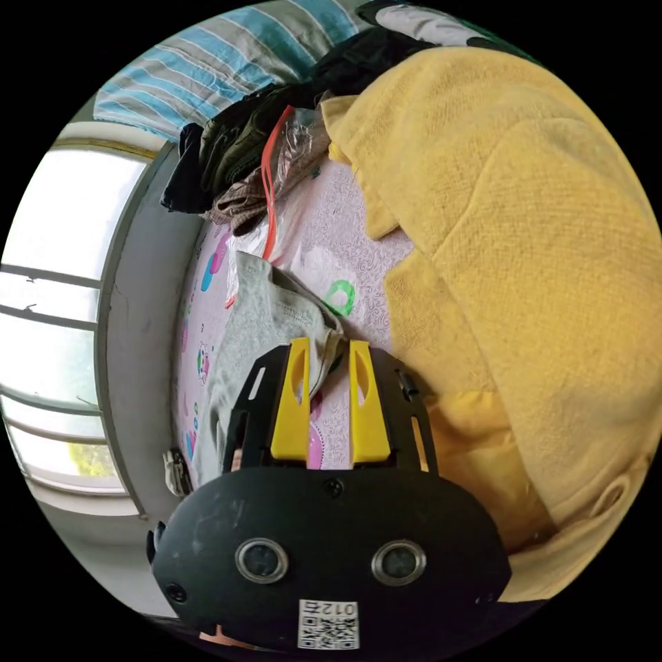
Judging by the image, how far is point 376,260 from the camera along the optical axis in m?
0.182

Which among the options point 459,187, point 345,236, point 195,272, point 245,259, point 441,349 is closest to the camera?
point 459,187

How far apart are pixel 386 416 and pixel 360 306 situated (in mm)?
131

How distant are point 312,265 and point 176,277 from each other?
3.472 feet

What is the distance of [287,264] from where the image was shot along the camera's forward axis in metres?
0.272

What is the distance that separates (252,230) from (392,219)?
1.138 feet

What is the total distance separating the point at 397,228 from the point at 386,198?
0.174 ft

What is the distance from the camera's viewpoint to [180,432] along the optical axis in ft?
2.451

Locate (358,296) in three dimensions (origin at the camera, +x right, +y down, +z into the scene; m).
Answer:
(0.026, -0.040, 0.190)

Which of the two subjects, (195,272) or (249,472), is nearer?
(249,472)

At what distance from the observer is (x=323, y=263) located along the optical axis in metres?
0.226

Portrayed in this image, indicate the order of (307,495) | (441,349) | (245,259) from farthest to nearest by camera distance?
(245,259) → (441,349) → (307,495)

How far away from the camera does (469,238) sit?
6.9 cm

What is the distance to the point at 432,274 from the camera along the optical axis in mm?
120

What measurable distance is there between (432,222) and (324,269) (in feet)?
0.503

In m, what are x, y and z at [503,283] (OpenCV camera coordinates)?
(0.072, -0.022, 0.060)

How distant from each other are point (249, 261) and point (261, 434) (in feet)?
0.858

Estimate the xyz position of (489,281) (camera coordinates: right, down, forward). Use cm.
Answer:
(6.9, -2.4, 6.7)

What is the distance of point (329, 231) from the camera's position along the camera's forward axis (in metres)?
0.229

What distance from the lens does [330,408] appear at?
197 mm

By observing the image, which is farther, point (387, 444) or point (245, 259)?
point (245, 259)

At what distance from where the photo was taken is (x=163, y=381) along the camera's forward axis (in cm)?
87.7

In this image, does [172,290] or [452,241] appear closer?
[452,241]
